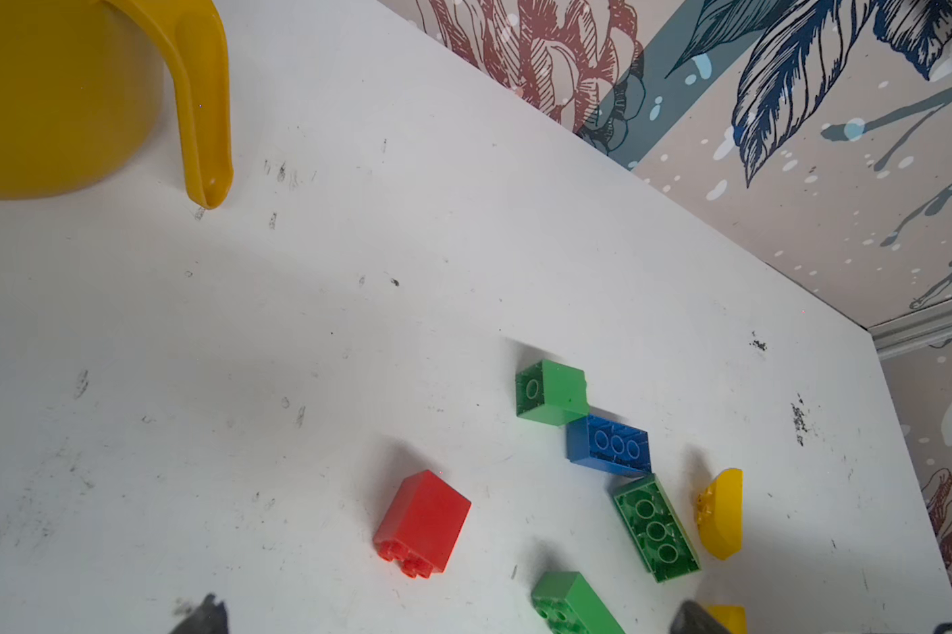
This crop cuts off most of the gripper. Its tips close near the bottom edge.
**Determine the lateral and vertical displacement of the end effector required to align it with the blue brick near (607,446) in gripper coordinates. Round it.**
0.12 m to the right, then 0.11 m down

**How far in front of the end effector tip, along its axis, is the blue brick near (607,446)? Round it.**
0.21 m

